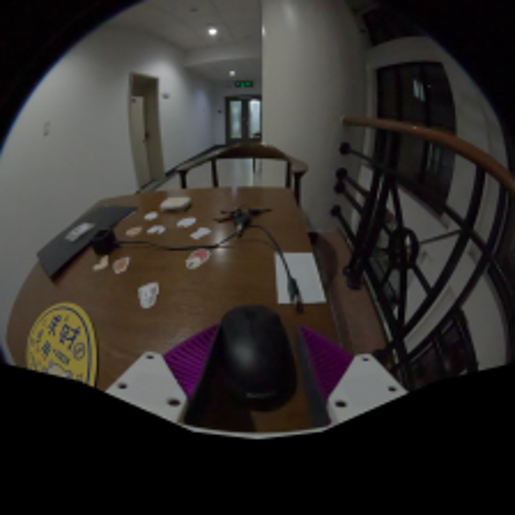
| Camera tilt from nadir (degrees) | 53° |
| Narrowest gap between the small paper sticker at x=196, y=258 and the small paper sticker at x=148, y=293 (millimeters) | 52 millimetres |
